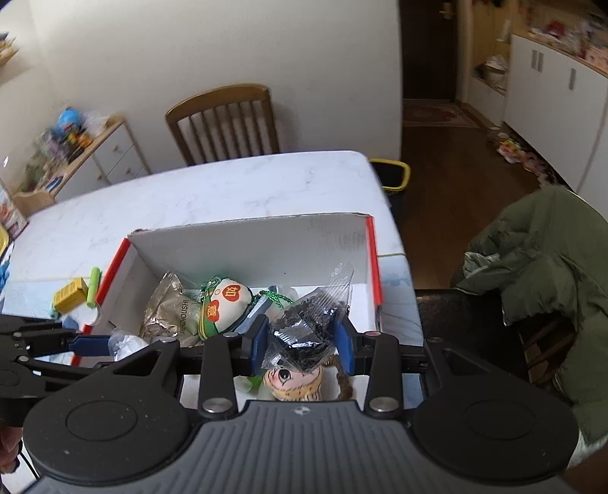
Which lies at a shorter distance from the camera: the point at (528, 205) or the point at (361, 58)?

point at (528, 205)

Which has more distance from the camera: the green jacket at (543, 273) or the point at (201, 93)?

point at (201, 93)

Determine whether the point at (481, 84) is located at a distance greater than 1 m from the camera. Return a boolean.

true

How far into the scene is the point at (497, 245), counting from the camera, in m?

0.538

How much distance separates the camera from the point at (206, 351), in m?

0.081

